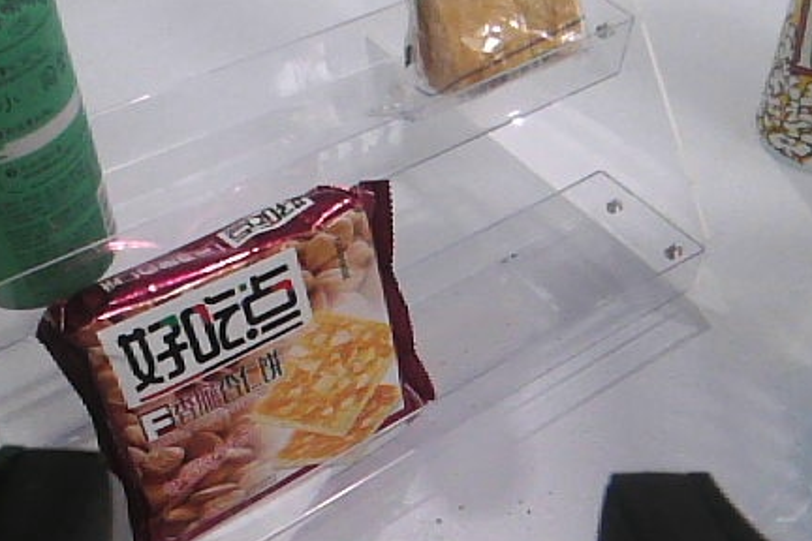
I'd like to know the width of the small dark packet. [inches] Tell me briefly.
Side to side, the width of the small dark packet is about 5.3 in.
